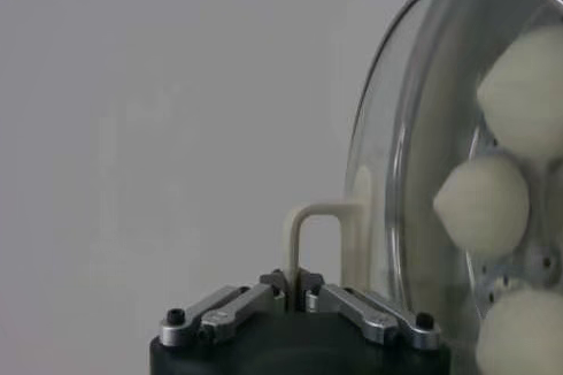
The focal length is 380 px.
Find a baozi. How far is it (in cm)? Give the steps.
Position in the image: (484, 203)
Edge pixels: (446, 230), (527, 185)
Apparent size = sqrt((527 - 446)^2 + (230 - 185)^2) = 93 px
Real size ≈ 6.0 cm
Depth = focal length * real size / apparent size = 380 * 6.0 / 93 = 24.5 cm
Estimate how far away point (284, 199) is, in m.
0.540
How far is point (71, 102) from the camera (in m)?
0.522
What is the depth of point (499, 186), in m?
0.242
